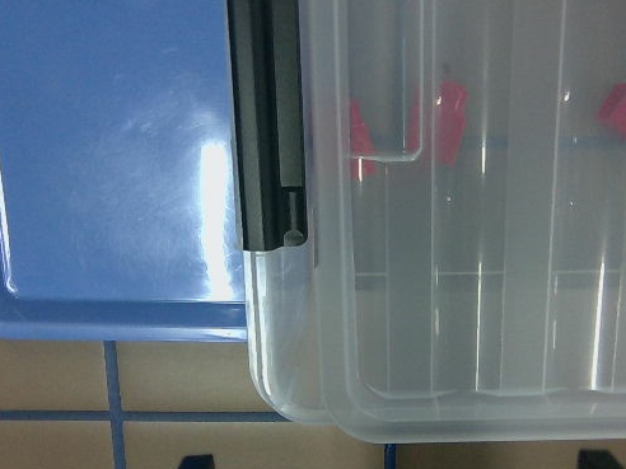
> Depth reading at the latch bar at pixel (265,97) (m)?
About 0.280m
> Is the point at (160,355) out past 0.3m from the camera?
Yes
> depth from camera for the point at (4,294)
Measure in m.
About 0.483m
